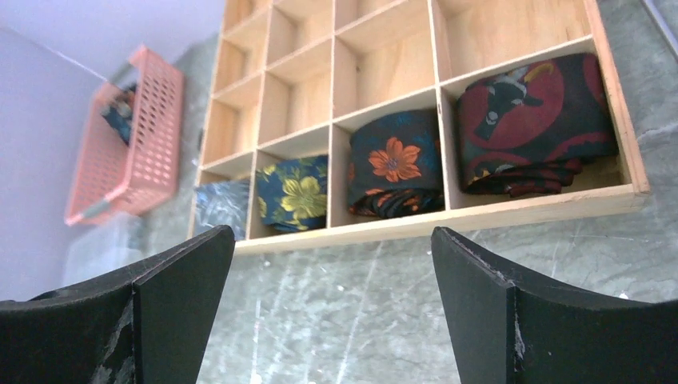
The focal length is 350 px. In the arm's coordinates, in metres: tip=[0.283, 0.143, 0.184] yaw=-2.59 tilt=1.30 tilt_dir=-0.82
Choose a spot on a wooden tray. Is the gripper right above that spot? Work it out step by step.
Wooden tray: pixel (354, 62)
Spot straight below the gripper: (463, 276)
Gap right in the image ≈ -0.090 m
Gap up in the image ≈ 0.249 m
Image right, in the arm's axes = (cos(yaw), sin(yaw)) = (cos(-2.59), sin(-2.59)) = (-0.852, -0.524)
Image up, in the arm's axes = (-sin(yaw), cos(yaw)) = (0.524, -0.852)
Move = gap right · image right + gap up · image up = -0.090 · (-0.852, -0.524) + 0.249 · (0.524, -0.852) = (0.207, -0.165) m
Target = tip + move = (0.283, 0.143) + (0.207, -0.165) = (0.490, -0.022) m
Length of the move = √(0.207² + (-0.165)²) = 0.265 m
Lined up (within 0.02 m)? 0.265 ≥ 0.02, so no
